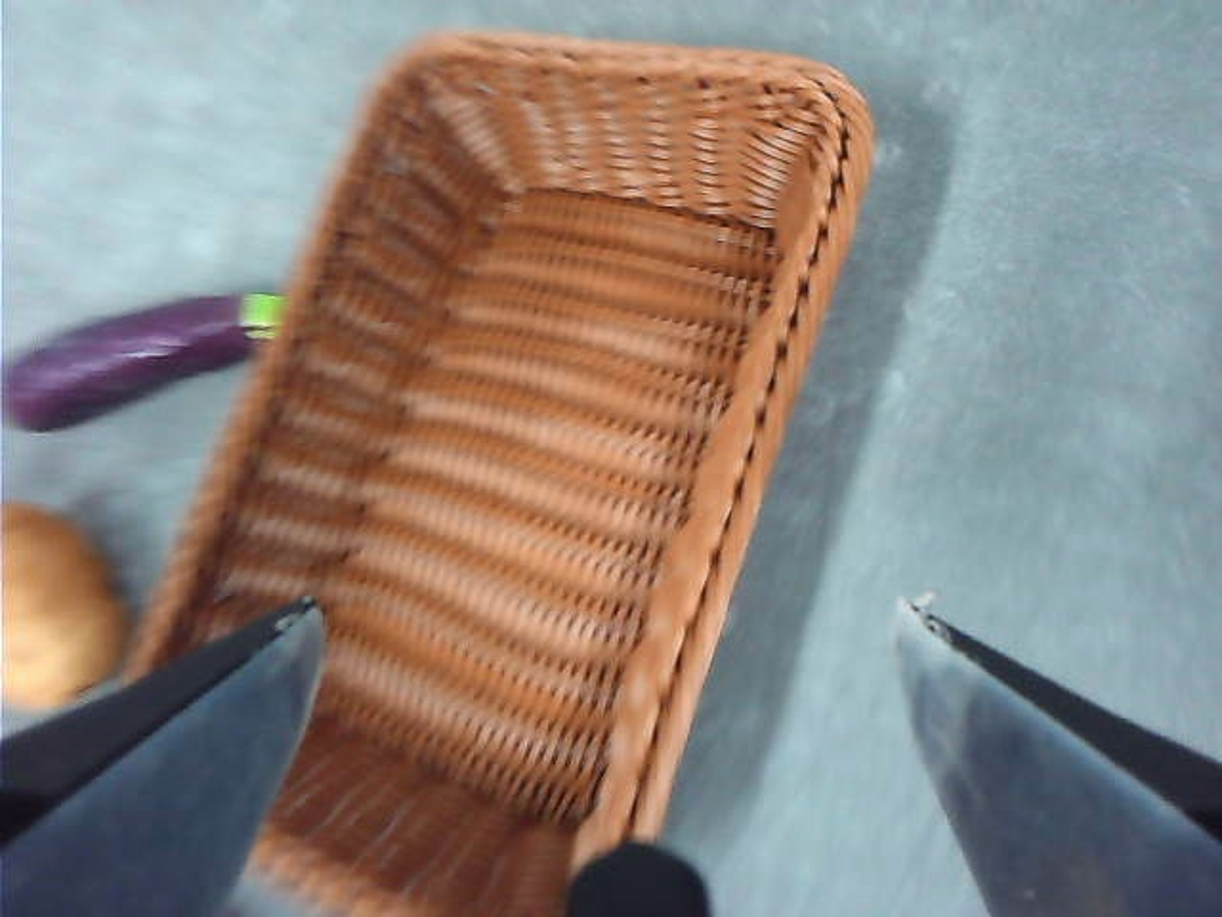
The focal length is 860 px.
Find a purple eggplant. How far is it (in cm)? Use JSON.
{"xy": [111, 362], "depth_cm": 37.3}
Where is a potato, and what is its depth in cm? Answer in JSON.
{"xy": [65, 619], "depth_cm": 34.5}
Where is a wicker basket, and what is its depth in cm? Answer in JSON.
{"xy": [503, 440], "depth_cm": 33.5}
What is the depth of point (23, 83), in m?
0.489
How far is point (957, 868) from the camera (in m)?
0.264
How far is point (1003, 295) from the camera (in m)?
0.297
